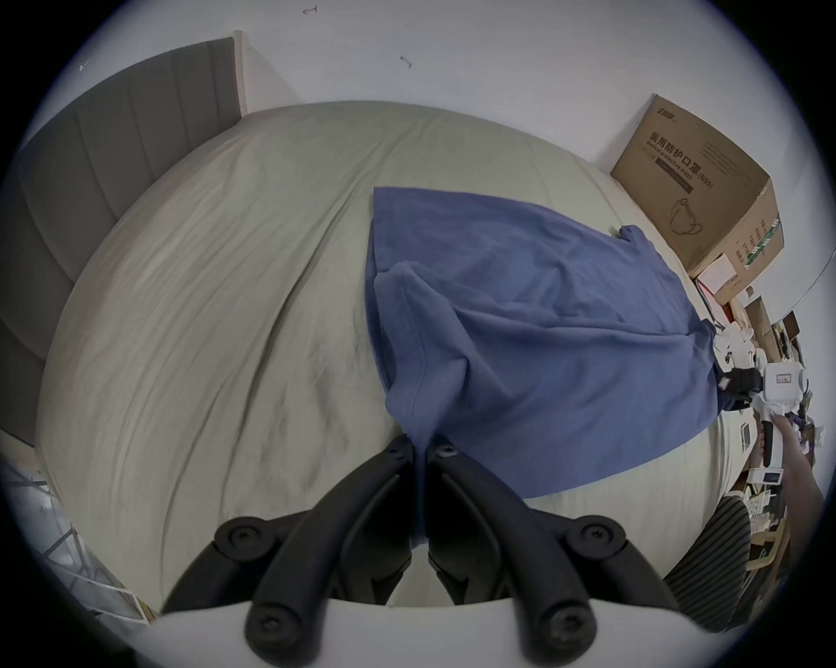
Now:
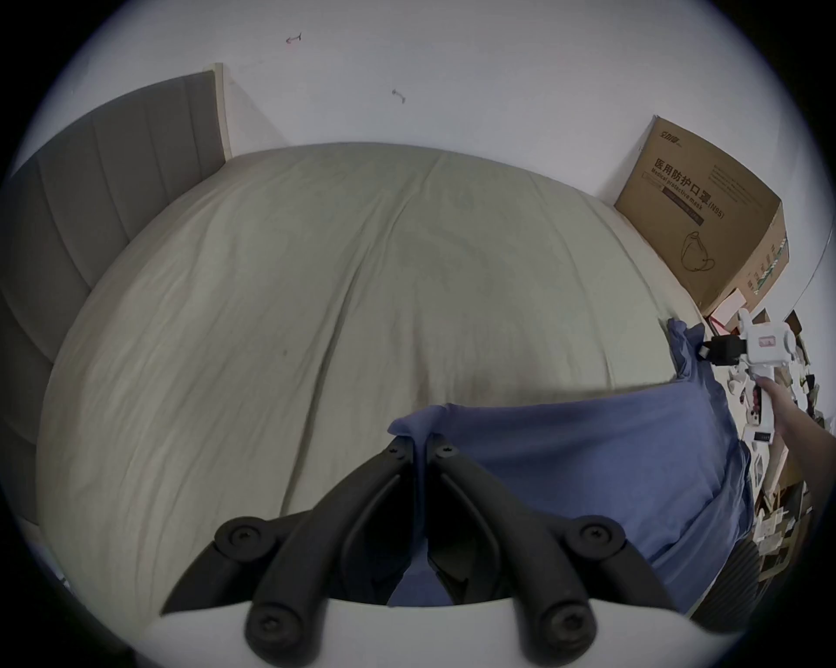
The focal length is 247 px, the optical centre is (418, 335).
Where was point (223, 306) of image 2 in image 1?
[255, 200]
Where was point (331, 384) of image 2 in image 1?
[337, 234]
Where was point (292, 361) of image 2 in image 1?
[310, 223]
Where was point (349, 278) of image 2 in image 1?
[357, 182]
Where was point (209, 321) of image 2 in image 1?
[243, 209]
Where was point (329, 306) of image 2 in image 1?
[340, 196]
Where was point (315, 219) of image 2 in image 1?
[330, 150]
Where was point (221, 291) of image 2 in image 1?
[253, 192]
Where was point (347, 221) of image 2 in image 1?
[356, 151]
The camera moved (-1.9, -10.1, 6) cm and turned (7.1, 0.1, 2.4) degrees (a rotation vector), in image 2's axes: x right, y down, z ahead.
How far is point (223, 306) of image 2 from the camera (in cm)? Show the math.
In image 1: (255, 200)
Lens distortion: too large to triangulate
Depth ≈ 19.2 cm
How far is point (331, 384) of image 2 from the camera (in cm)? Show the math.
In image 1: (337, 234)
Lens distortion: too large to triangulate
Depth ≈ 16.8 cm
